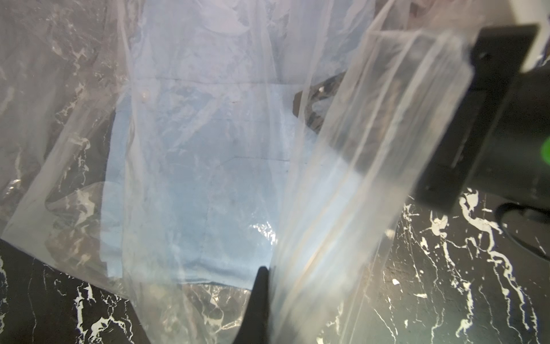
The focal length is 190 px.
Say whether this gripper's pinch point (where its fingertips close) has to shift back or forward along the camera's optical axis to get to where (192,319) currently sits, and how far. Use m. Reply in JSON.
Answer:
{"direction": "forward", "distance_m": 0.132}

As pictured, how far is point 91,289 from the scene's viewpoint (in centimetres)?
23.7

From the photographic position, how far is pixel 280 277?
0.194 metres

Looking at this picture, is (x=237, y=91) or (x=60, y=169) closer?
(x=237, y=91)

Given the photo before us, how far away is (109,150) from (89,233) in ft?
0.325

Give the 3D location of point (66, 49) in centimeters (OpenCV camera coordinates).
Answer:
(-27.4, -15.0, 25.7)

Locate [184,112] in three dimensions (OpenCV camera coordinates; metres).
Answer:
(-0.099, -0.060, 0.220)

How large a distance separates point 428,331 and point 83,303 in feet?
1.345

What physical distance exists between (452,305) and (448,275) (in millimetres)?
30

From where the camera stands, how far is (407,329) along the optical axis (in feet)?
0.714

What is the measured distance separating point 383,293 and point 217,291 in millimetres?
194

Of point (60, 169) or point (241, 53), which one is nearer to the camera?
point (241, 53)

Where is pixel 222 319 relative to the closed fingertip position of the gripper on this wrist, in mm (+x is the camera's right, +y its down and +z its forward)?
(-57, 114, 129)

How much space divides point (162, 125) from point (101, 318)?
0.233 m

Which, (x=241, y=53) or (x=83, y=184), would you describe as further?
(x=83, y=184)

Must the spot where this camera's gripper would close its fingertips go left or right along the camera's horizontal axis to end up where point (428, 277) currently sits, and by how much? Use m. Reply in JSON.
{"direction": "right", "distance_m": 0.183}

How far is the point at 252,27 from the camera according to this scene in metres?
0.213

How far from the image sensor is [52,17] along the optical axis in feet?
0.861

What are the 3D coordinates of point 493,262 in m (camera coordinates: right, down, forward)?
(0.256, 0.101, 0.220)

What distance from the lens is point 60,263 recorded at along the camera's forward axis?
0.240 m

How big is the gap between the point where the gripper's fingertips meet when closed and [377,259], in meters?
0.189

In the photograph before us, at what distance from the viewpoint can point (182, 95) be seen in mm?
220

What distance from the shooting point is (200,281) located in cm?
22.8

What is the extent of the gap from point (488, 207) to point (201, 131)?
34.5 centimetres

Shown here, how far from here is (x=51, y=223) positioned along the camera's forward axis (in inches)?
9.46
